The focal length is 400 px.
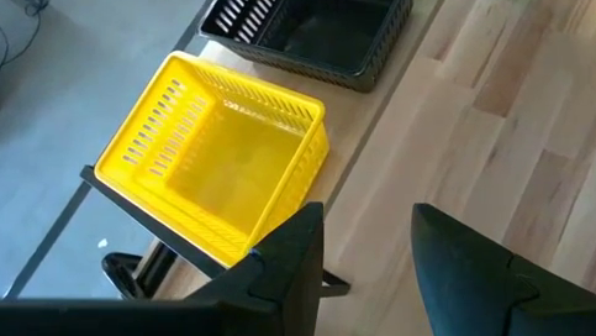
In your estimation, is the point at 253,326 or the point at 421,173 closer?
the point at 253,326

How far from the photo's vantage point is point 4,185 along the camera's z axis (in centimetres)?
211.0

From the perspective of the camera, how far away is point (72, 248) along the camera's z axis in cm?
178.2

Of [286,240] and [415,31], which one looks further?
[415,31]

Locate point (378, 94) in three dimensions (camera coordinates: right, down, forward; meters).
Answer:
(0.062, -0.057, 0.302)

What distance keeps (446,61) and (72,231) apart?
1819mm

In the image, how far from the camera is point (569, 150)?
36.4cm

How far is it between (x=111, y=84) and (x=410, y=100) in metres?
1.960

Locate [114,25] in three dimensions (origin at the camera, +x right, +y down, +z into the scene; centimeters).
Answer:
(-99.5, -77.9, 224.7)

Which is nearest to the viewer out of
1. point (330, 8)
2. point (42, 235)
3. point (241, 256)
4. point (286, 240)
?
point (286, 240)

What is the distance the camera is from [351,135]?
30.0 centimetres

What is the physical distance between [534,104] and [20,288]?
2075 mm

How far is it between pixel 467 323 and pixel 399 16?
269mm

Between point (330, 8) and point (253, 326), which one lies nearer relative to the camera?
point (253, 326)

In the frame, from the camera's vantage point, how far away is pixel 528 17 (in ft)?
1.396

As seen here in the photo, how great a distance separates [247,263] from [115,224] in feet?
6.005

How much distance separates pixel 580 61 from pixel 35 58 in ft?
9.058

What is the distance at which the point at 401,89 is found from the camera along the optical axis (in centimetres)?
46.1

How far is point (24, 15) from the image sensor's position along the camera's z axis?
100.41 inches

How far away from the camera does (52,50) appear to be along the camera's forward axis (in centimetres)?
238.2

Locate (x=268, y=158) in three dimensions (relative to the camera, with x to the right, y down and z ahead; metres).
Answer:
(-0.023, -0.008, 0.334)

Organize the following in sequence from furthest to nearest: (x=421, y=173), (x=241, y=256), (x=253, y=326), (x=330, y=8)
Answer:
(x=421, y=173), (x=330, y=8), (x=241, y=256), (x=253, y=326)

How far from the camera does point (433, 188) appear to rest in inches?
16.04
